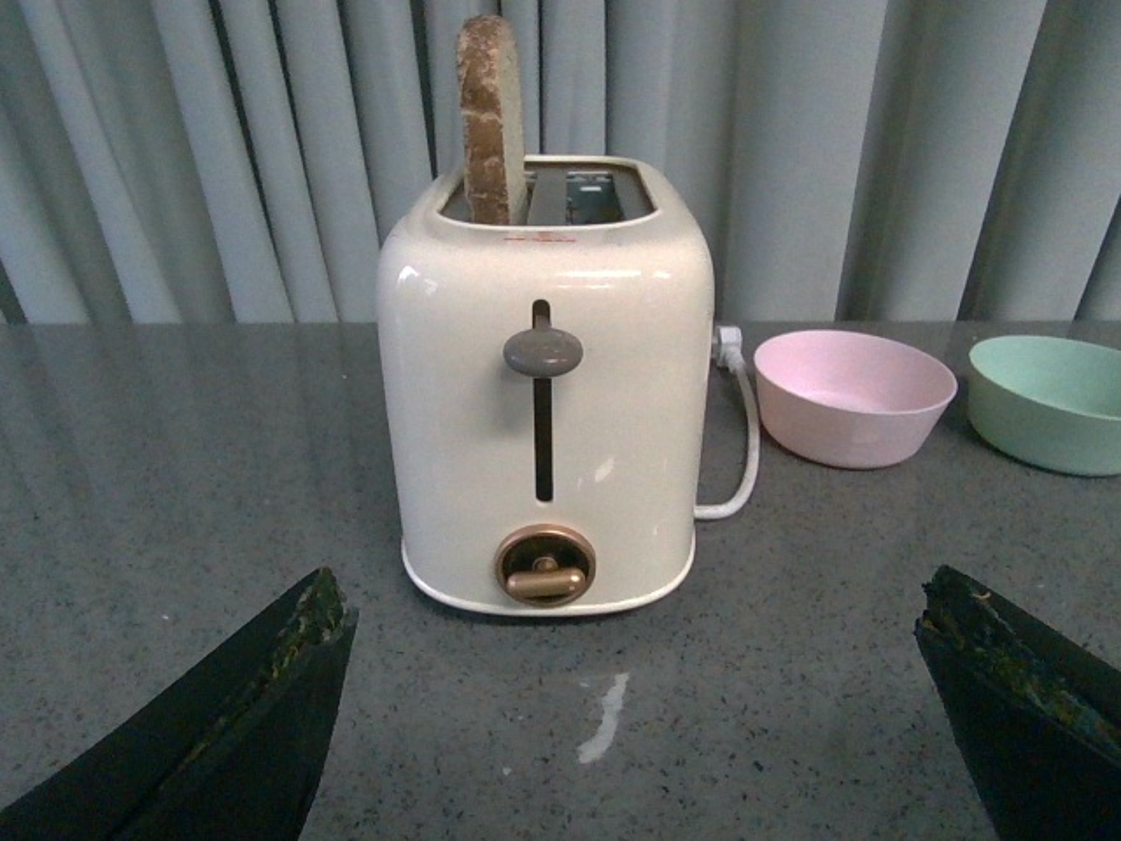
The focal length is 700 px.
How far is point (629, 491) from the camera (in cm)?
26.1
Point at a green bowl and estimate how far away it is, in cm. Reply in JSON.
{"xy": [1025, 421], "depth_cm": 40.1}
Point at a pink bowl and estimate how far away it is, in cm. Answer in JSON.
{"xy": [878, 419], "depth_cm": 38.1}
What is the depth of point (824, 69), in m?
0.510
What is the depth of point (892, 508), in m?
0.379
